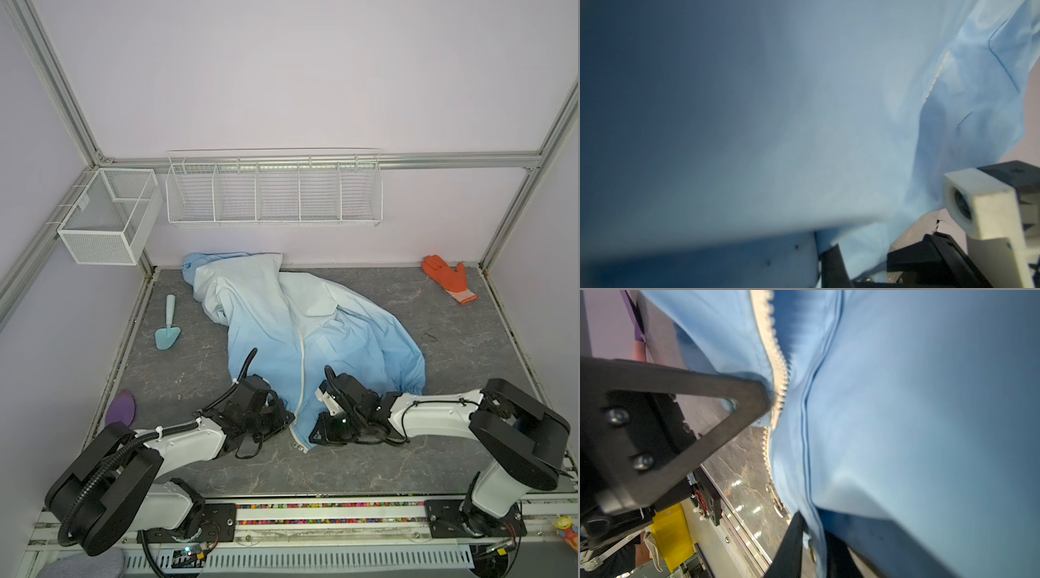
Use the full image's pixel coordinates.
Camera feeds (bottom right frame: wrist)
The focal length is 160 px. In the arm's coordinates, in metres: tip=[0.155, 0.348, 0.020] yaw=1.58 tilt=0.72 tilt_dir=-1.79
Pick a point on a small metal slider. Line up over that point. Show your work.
Small metal slider: pixel (776, 504)
Spot straight below the gripper: (810, 521)
Gap right in the image ≈ -0.043 m
Gap up in the image ≈ -0.020 m (as if seen from straight overhead; perspective puts the point's pixel above the landing spot)
Image right, in the arm's axes = (cos(yaw), sin(yaw)) = (cos(1.58), sin(1.58)) = (-0.009, 1.000)
Image up, in the arm's axes = (-sin(yaw), cos(yaw)) = (-1.000, -0.009)
Move = gap right · image right + gap up · image up = -0.043 · (-0.009, 1.000) + (-0.020) · (-1.000, -0.009) = (0.020, -0.043) m
Target = tip + move = (0.155, 0.348) + (0.020, -0.043) = (0.175, 0.305) m
Distance to move = √(0.020² + (-0.043)²) = 0.047 m
Already lined up (within 0.02 m)? 0.047 ≥ 0.02, so no
